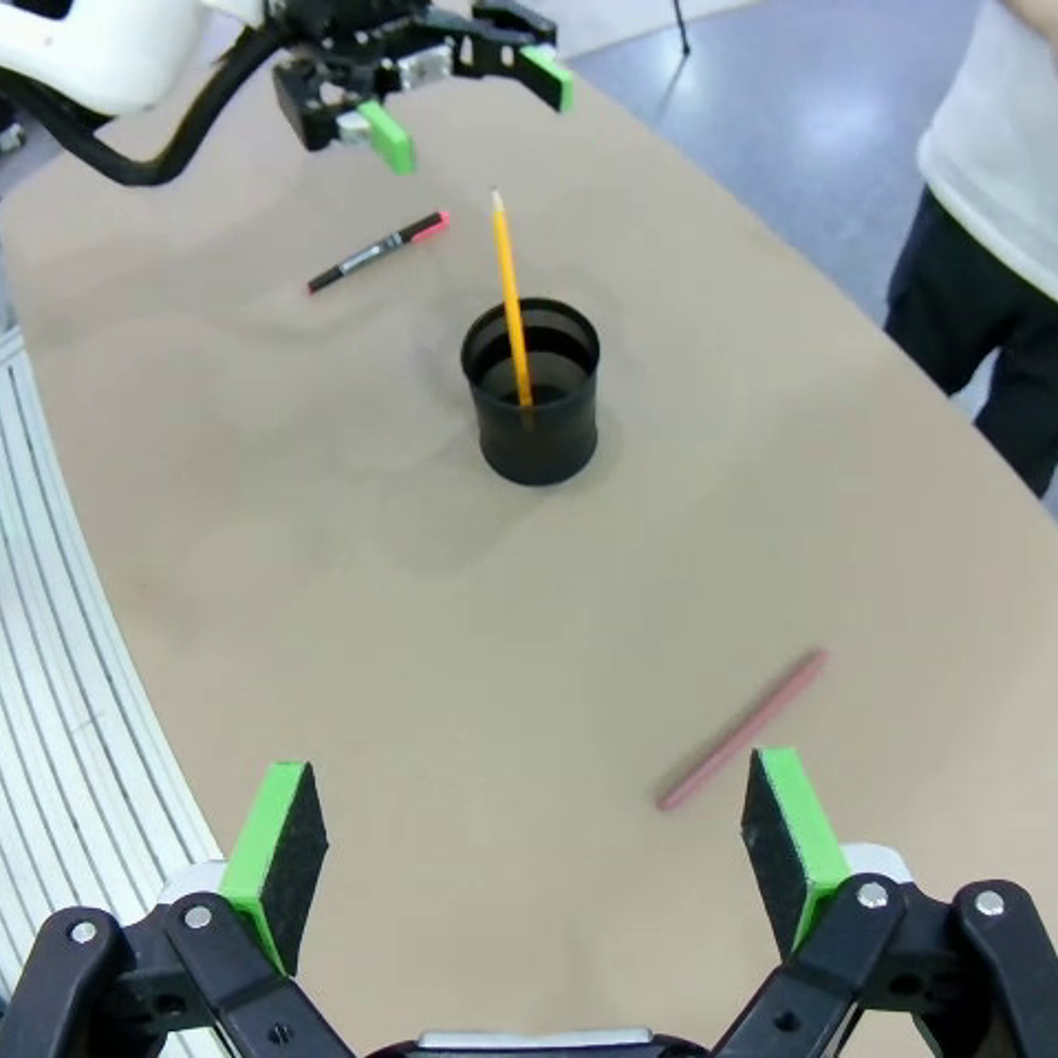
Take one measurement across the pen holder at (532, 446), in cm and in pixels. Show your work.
Actual span ≈ 12.1 cm
Opposite edges: (530, 298), (530, 483)
Span in pixels = 483 − 298 = 185 px
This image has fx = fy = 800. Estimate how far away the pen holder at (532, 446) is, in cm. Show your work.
Depth = focal length × actual span ÷ span in pixels = 800 × 12.1 ÷ 185 = 52.3 cm
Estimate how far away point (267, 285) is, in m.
0.63
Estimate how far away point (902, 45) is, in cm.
222.7
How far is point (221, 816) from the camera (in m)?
0.46
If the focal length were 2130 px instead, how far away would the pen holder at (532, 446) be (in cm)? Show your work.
Depth = focal length × actual span ÷ span in pixels = 2130 × 12.1 ÷ 185 = 139.3 cm
